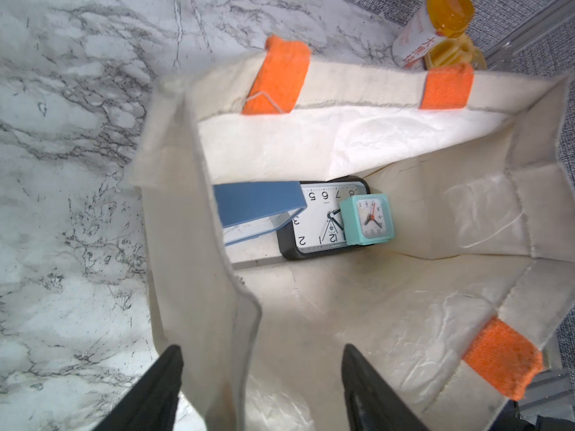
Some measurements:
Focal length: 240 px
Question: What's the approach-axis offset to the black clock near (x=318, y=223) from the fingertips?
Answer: 0.233 meters

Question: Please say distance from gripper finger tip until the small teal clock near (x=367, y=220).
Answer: 0.270 meters

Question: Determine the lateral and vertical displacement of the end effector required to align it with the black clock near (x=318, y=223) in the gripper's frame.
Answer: right: 0.085 meters and down: 0.067 meters

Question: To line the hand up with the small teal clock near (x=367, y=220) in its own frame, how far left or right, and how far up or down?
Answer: right: 0.144 meters and down: 0.056 meters

